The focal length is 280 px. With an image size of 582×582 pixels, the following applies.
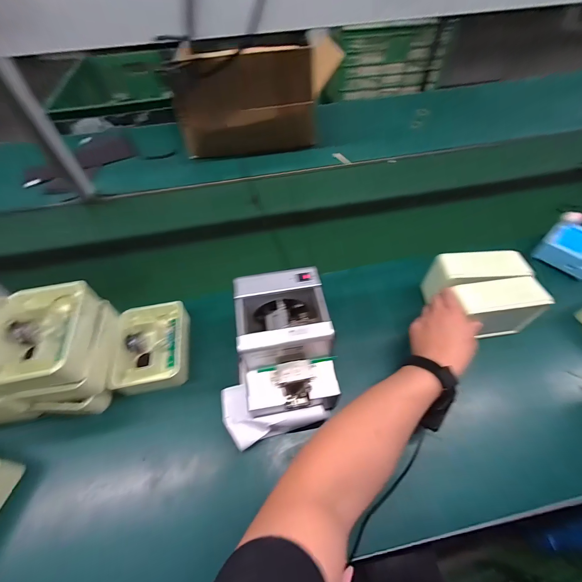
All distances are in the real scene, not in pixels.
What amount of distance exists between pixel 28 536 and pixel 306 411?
41.0 centimetres

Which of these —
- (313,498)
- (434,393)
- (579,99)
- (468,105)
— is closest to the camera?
(313,498)

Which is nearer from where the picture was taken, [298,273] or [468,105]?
[298,273]

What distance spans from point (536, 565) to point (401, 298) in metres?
0.78

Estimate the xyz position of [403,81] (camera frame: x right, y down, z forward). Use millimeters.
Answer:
(630, -1173, 1578)

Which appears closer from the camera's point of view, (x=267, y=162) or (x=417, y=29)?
(x=267, y=162)

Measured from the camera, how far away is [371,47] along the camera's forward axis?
1493 millimetres

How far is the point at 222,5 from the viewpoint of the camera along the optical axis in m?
0.25

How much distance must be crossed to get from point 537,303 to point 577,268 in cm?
20.9

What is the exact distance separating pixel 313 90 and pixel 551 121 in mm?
910

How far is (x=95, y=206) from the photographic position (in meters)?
0.80

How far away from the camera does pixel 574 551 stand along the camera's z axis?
0.66 metres

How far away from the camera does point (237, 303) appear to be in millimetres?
398

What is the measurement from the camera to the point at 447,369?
0.36m

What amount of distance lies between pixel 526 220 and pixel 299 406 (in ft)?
2.05

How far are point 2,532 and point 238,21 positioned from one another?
685 millimetres

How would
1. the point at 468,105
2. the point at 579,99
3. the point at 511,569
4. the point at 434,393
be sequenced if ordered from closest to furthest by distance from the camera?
the point at 434,393 → the point at 511,569 → the point at 579,99 → the point at 468,105

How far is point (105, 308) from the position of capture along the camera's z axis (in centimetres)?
46.1

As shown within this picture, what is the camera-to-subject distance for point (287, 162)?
1.06 meters

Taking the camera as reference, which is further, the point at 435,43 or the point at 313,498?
the point at 435,43

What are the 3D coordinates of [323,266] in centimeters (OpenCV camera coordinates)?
(8.5, -6.4, 74.3)

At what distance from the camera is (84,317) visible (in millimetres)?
418

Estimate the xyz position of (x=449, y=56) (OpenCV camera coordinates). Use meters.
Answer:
(0.920, -1.357, 1.627)
